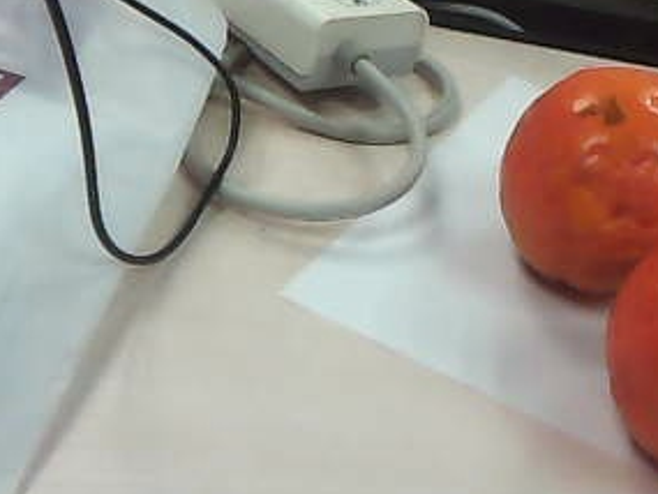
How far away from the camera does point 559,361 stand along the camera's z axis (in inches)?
13.07

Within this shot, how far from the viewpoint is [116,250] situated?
0.312 meters

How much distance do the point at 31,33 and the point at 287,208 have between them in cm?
11.1

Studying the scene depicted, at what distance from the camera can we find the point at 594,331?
34.6 cm

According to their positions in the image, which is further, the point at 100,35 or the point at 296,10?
the point at 296,10

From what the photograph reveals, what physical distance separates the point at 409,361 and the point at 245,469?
67 millimetres

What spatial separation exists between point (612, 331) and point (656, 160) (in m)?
0.063

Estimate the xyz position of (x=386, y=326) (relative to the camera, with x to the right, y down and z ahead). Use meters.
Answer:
(0.018, 0.025, 0.334)

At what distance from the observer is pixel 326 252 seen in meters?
0.360

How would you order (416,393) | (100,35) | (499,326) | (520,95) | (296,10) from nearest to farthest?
1. (416,393)
2. (499,326)
3. (100,35)
4. (296,10)
5. (520,95)

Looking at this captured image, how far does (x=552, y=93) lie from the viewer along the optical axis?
0.346m

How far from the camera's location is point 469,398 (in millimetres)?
312

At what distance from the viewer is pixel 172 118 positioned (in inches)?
14.08

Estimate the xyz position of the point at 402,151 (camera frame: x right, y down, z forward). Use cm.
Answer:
(3.0, -3.9, 42.5)

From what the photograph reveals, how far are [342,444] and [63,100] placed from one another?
0.502 feet

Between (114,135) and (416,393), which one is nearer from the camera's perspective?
(416,393)

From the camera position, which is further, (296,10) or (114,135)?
(296,10)

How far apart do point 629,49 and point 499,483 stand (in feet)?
1.064

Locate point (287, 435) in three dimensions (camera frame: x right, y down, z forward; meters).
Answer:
(-0.011, 0.052, 0.291)

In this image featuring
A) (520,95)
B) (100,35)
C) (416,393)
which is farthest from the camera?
(520,95)

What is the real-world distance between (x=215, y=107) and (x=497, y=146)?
117mm

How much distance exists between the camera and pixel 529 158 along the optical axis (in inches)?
13.39

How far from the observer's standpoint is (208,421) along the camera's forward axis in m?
0.292
